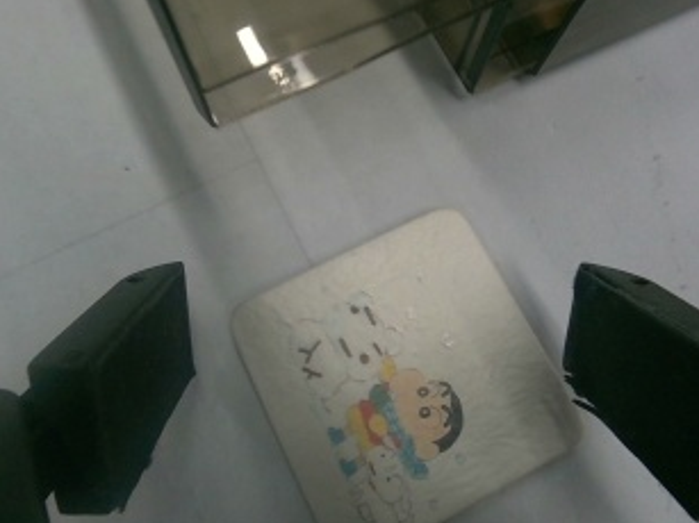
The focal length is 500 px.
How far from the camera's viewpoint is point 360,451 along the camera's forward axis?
0.336ft

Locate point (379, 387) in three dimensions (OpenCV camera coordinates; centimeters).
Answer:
(0.6, 2.7, 10.6)

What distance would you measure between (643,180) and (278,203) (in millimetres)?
90

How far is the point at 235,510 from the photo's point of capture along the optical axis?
4.12 inches

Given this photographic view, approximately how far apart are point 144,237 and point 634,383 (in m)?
0.104

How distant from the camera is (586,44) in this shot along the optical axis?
0.397ft

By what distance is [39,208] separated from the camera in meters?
0.118

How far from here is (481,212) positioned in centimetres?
12.1

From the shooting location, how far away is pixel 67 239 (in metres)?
0.117

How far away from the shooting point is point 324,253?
0.386ft

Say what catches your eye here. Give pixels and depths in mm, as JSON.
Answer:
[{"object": "square cartoon coaster", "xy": [404, 374], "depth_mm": 107}]

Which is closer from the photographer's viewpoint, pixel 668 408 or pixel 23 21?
pixel 668 408

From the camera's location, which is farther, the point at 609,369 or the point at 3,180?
the point at 3,180

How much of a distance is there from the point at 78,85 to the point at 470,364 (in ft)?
0.392

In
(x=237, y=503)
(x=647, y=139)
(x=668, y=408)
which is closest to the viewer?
(x=668, y=408)

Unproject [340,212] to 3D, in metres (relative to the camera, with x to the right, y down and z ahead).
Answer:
(-0.002, -0.012, 0.120)

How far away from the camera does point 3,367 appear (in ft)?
0.360

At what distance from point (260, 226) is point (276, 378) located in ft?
0.119
